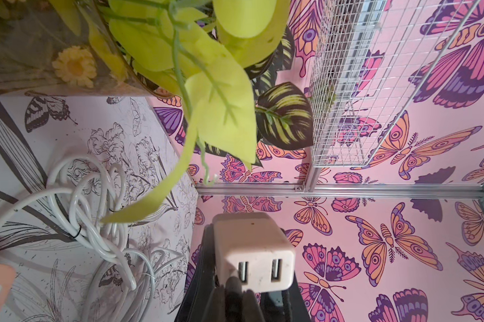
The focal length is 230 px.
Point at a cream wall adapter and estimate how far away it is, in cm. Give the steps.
Position in the image: (253, 252)
Opposite edges: (214, 254), (294, 250)
Size in the image = sqrt((294 - 214)^2 + (254 - 250)^2) = 80 px
True size: about 4.2 cm
Depth = focal length * true size / size in the image = 230 * 4.2 / 80 = 12.1 cm
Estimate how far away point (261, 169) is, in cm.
74.2
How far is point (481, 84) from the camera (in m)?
0.44
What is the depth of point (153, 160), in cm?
50.2
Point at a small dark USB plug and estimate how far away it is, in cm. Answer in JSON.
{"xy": [233, 282], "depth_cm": 9.8}
